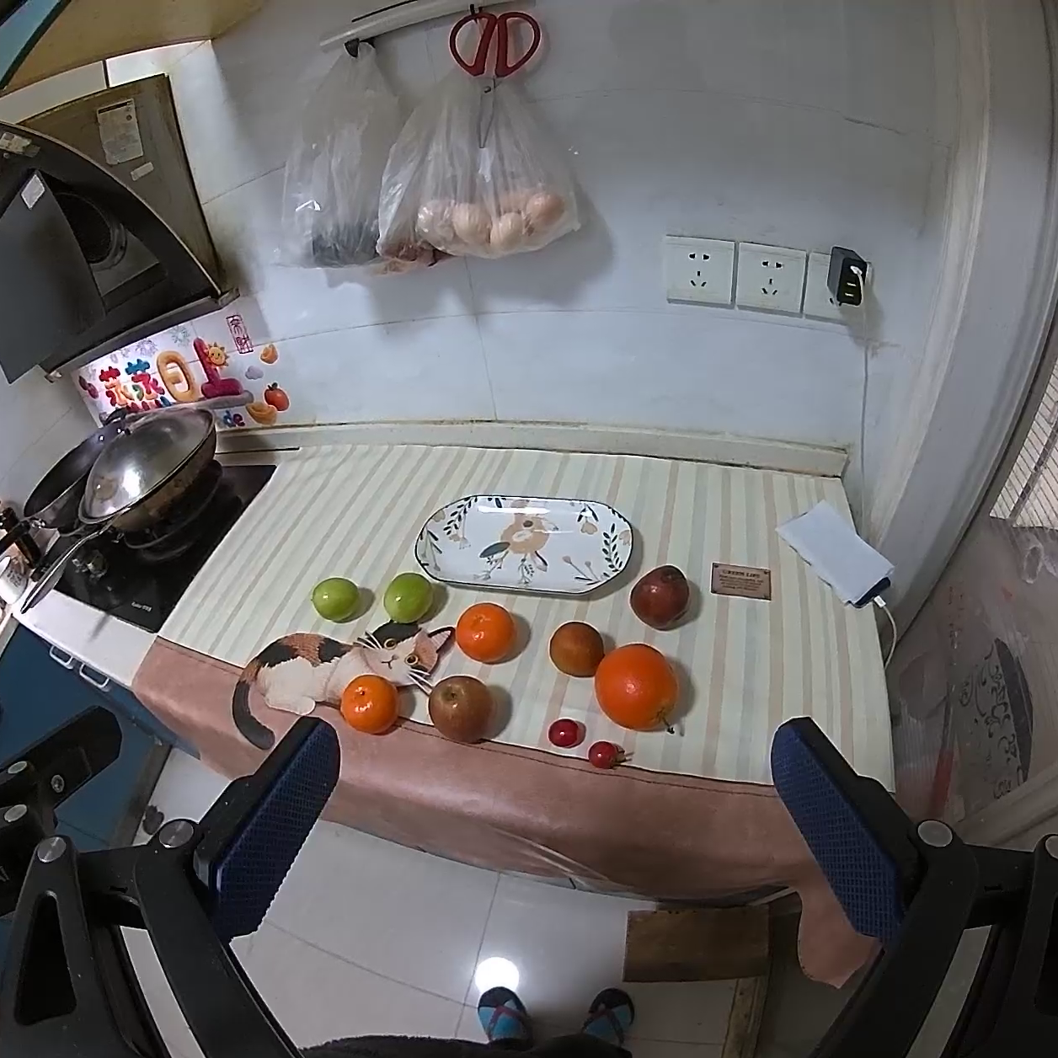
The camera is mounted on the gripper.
Query: narrower than 40 mm, the dark red apple?
Result: nope
Query: farther from camera: the empty oval plate or the dark red apple?
Result: the empty oval plate
Query: What depth does the camera see the striped cloth at? In millimetres, please.
Result: approx. 767 mm
